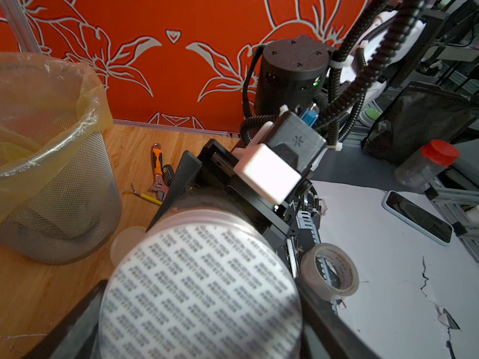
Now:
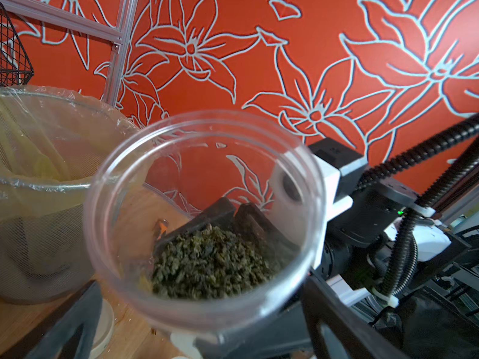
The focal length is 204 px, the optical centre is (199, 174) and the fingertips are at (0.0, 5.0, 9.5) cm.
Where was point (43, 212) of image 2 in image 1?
[35, 190]
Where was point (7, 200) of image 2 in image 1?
out of view
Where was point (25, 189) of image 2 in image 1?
[0, 180]
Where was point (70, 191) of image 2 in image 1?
[44, 161]
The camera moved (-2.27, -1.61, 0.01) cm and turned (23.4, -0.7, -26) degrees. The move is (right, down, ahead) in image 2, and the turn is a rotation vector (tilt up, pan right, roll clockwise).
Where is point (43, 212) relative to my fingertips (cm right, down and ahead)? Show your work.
Match in image 1: (35, 190)
Lens distortion: small
Without the rotation = (35, 190) rotated by (-23.4, 0.7, 26) degrees = (23, 197)
Shift in x = 23 − 43 = -20 px
Pixels from centre = 23 − 199 = -176 px
Depth = (focal length × move right − pixels from centre × move ahead) ÷ shift = (204 × (-2.27) − (-176) × 0.01) ÷ (-20) = (-463.08 − (-1.76)) ÷ (-20) = -461.32 ÷ (-20) = 23.1 cm
Right of the camera ≈ -17.8 cm
Down from the camera ≈ 4.1 cm
From the fingertips = (right, down, depth) − fingertips = (-17.8, 4.1, 23.1) − (0.0, 5.0, 9.5) = (-17.8, -0.9, 13.6) cm
Would the fingertips close on that exact spot? no
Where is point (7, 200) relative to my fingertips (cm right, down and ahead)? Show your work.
Match in image 1: out of view, so can't triangulate
Estimated depth ≈ 21.5 cm
Right of the camera ≈ -20.4 cm
Down from the camera ≈ 2.7 cm
From the fingertips = (right, down, depth) − fingertips = (-20.4, 2.7, 21.5) − (0.0, 5.0, 9.5) = (-20.4, -2.3, 12.0) cm
Would the fingertips close on that exact spot? no
